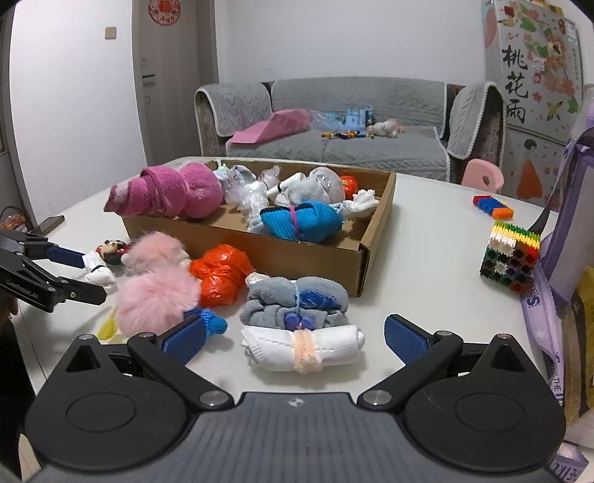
Which sits closer to the camera, the spot at pixel x=159, y=245 or the spot at pixel x=248, y=152, in this frame?
The spot at pixel x=159, y=245
Find the depth of the spot at pixel x=73, y=297. (in centimetres)
18.0 centimetres
Need the closer of the spot at pixel x=424, y=214 and the spot at pixel x=146, y=97 to the camera.
The spot at pixel x=424, y=214
